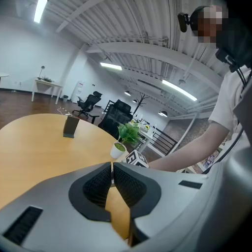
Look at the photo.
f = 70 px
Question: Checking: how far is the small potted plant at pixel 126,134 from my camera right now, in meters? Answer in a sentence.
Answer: The range from the camera to the small potted plant at pixel 126,134 is 0.503m.

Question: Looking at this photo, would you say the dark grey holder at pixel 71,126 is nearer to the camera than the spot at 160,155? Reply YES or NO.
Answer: YES

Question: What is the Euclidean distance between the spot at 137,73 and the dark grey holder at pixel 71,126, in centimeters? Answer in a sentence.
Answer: The real-world distance between the spot at 137,73 and the dark grey holder at pixel 71,126 is approximately 431.2cm.

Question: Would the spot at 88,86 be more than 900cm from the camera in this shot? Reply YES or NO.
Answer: NO

